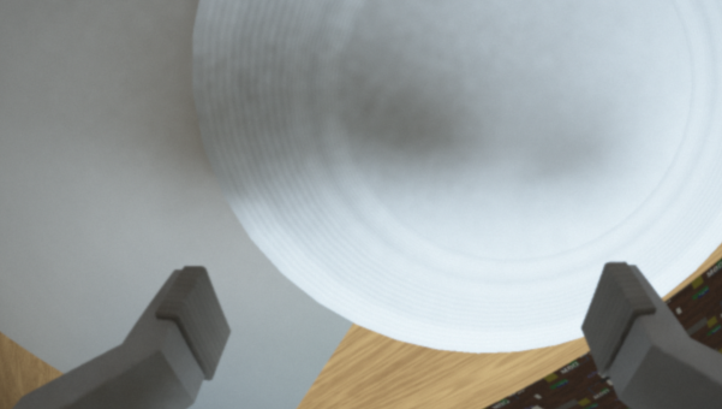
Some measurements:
Depth to the plate located at 487,123, please. I need it in cm.
12 centimetres.
Which is the more faraway one, the point at 365,101 or the point at 455,302?
The point at 455,302 is further.
I need to know if the point at 195,407 is closer than 20 centimetres to the camera.
Nope.
Find which of the point at 433,220 and the point at 167,343 lies farther from the camera.
The point at 433,220, I'd say.
Say the depth of the point at 100,199. I need it in cm.
Somewhere near 16 centimetres.
Depth reading at the point at 119,213? I need it in cm.
About 16 centimetres.
If I drew a straight line from the point at 100,199 to the plate located at 487,123, how long would it be? I need it in cm.
I get 17 centimetres.
What's the spatial distance between the point at 433,220 and the point at 167,343? I need it in cm.
About 10 centimetres.
